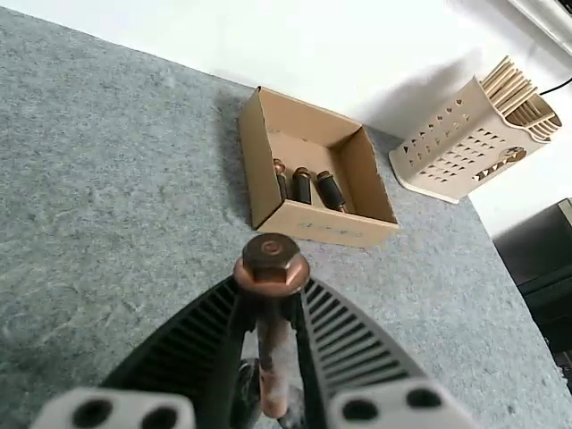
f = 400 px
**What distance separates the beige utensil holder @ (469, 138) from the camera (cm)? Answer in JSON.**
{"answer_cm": 50.8}

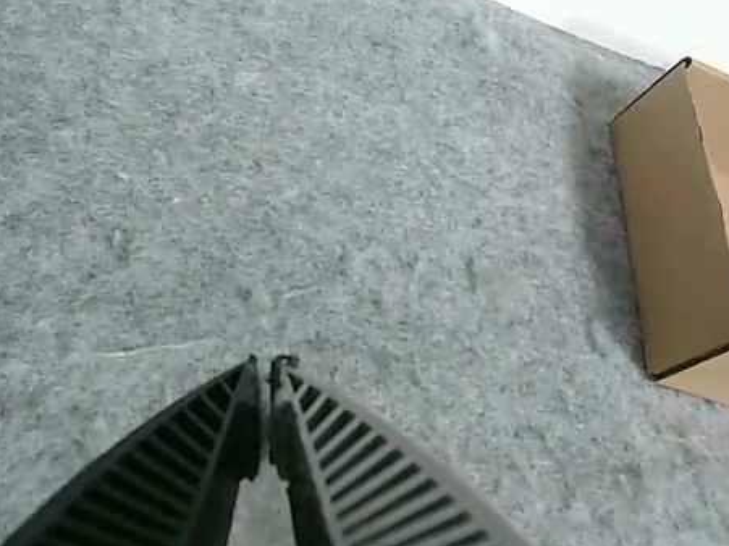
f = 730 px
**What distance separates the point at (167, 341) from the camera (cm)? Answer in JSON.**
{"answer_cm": 22.5}

